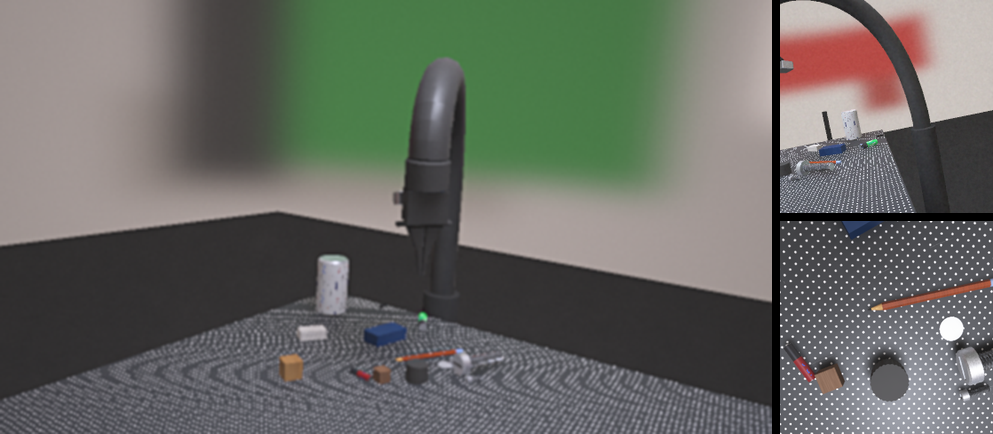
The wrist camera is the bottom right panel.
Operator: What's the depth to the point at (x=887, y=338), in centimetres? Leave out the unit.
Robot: 28.5
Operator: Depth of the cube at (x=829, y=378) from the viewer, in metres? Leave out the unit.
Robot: 0.263
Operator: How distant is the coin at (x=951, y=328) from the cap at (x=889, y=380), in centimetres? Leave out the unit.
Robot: 8.9
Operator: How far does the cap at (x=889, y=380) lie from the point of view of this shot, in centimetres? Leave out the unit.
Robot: 25.8
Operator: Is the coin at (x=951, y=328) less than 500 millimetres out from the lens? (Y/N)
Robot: Y
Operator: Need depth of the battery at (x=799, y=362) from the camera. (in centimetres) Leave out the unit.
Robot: 27.2
